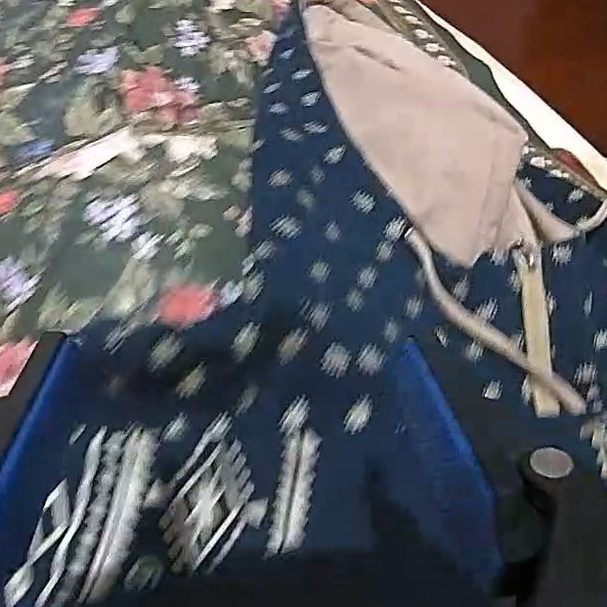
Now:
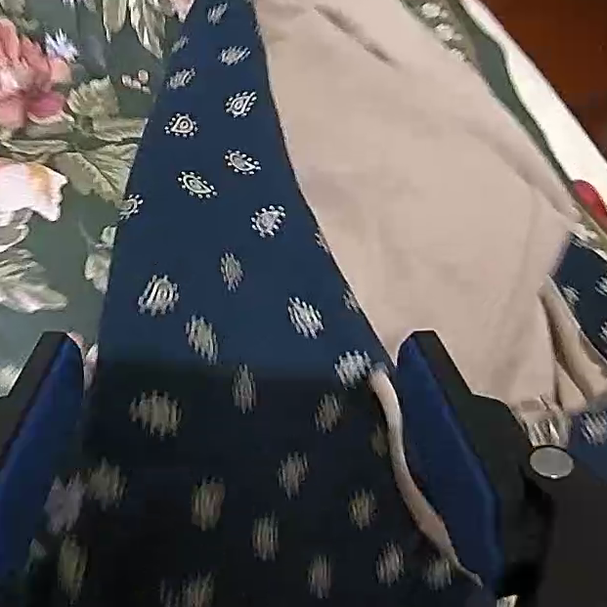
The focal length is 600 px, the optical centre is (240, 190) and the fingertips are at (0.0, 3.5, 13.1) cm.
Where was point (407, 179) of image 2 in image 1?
[416, 129]
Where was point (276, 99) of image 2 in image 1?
[331, 97]
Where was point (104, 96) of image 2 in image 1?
[221, 110]
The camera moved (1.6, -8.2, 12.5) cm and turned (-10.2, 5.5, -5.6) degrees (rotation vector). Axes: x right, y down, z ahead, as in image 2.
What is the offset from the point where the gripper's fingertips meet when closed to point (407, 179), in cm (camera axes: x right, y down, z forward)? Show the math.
Match in image 1: (416, 129)
Lens distortion: small
Without the rotation = (416, 129) rotated by (10.2, -5.5, 5.6) degrees = (370, 36)
Disparity in y = 36 - 179 = -143 px
Pixels from centre = 36 - 190 = -154 px
Depth = (focal length * move down - pixels from centre * move ahead) / disparity = (600 * (-8.2) - (-154) * 12.5) / (-143) = (-4920 - (-1925)) / (-143) = -2995 / (-143) = 20.9 cm
Right of the camera: about 6.0 cm
Down from the camera: about -0.4 cm
Offset = (right, down, depth) - fingertips = (6.0, -0.4, 20.9) - (0.0, 3.5, 13.1) = (6.0, -3.9, 7.8) cm
Would the fingertips close on that exact spot? no
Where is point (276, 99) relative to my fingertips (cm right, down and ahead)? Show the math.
Match in image 1: (331, 97)
Lens distortion: small
Without the rotation = (331, 97) rotated by (10.2, -5.5, 5.6) degrees = (290, -8)
Disparity in y = -8 - 99 = -107 px
Pixels from centre = -8 - 190 = -198 px
Depth = (focal length * move down - pixels from centre * move ahead) / disparity = (600 * (-8.2) - (-198) * 12.5) / (-107) = (-4920 - (-2475)) / (-107) = -2445 / (-107) = 22.9 cm
Right of the camera = (x - centre x) * depth / focal length = (276 - 240) * 22.9 / 600 = 1.4 cm
Down from the camera = (y - centre y) * depth / focal length = (99 - 190) * 22.9 / 600 = -3.5 cm
Offset = (right, down, depth) - fingertips = (1.4, -3.5, 22.9) - (0.0, 3.5, 13.1) = (1.4, -7.0, 9.8) cm
Would the fingertips close on that exact spot? no
